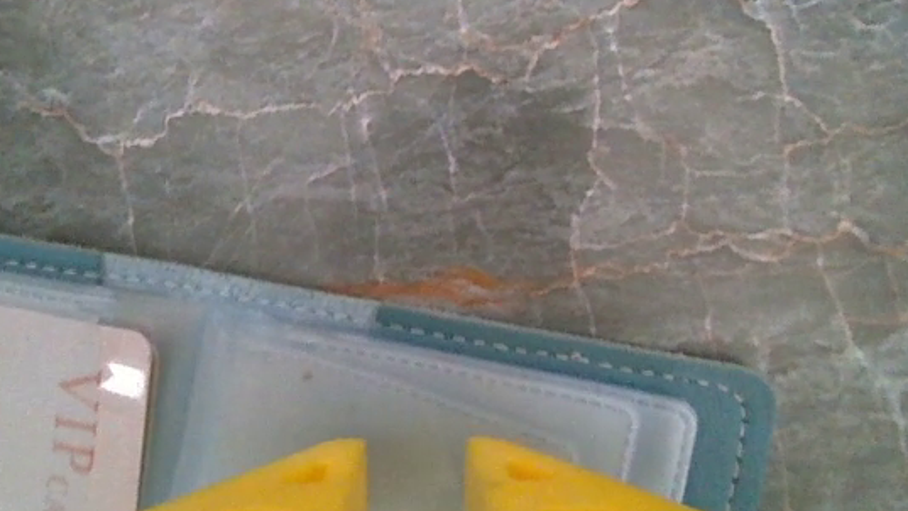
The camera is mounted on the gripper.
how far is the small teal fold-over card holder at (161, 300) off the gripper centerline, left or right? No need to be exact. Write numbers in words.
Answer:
left thirty-nine millimetres
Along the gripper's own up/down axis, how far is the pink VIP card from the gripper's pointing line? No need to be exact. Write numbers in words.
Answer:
up five millimetres
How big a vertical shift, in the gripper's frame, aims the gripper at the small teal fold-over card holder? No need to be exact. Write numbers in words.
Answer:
up seventeen millimetres
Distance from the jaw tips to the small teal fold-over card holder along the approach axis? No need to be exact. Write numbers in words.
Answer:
seventeen millimetres
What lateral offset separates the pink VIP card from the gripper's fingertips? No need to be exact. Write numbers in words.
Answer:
left sixty millimetres
